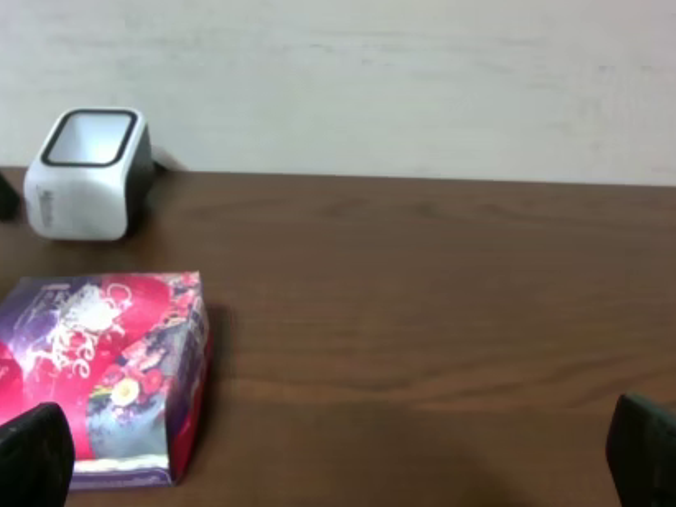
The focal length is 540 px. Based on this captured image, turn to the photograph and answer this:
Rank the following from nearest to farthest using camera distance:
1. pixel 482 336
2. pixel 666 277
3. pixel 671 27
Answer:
pixel 482 336
pixel 666 277
pixel 671 27

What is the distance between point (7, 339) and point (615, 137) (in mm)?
579

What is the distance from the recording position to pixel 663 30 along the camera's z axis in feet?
1.694

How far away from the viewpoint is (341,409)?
309 millimetres

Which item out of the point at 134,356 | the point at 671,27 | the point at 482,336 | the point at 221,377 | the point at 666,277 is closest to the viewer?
the point at 134,356

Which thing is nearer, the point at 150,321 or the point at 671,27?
the point at 150,321

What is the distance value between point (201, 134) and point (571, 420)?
1.473 feet

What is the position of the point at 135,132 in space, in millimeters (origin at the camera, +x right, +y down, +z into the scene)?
(-181, -108, 475)

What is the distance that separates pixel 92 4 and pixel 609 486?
0.571 metres

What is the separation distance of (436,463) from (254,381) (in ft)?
0.387

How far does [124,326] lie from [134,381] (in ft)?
0.137

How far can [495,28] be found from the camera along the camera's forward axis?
0.518 m

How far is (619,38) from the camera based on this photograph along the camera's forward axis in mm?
521

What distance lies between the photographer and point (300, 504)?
0.257 m

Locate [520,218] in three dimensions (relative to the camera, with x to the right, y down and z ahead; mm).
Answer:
(177, -34, 520)

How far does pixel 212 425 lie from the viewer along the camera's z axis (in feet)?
0.975

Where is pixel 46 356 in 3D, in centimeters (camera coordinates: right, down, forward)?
(-14.3, 5.0, 25.8)

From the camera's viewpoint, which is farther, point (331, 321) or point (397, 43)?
point (397, 43)

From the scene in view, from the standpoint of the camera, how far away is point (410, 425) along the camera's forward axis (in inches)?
11.78

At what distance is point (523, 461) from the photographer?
0.280m

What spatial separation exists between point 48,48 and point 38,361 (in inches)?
15.97

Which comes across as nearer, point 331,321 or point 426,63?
point 331,321

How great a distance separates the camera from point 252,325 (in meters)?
0.374
